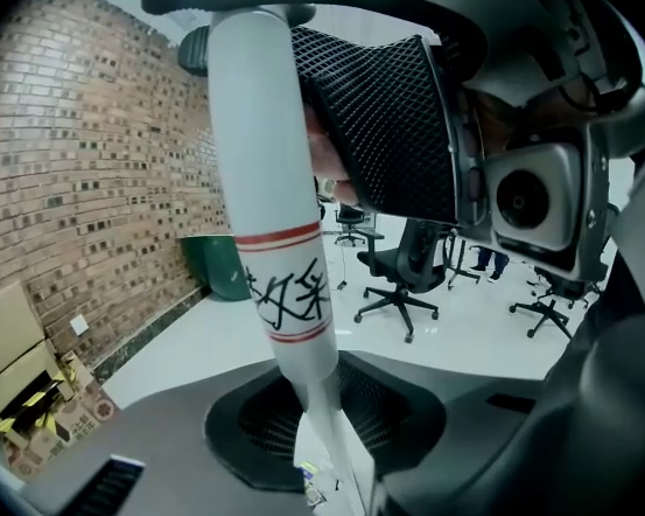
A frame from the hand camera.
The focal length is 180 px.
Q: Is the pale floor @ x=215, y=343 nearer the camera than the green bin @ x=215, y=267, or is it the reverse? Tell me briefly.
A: I'd say the pale floor.
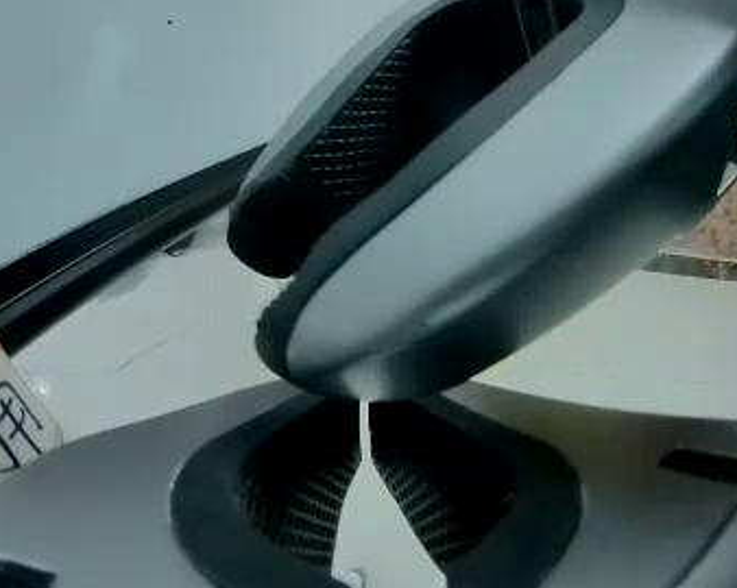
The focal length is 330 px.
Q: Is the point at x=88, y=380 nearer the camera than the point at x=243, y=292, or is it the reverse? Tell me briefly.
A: I'd say the point at x=88, y=380.
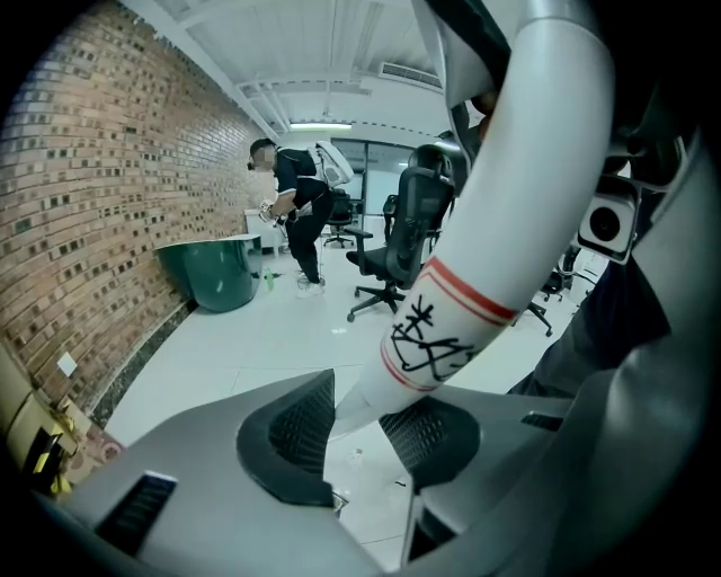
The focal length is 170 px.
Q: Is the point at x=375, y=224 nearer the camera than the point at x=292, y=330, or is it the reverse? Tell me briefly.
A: I'd say the point at x=292, y=330.
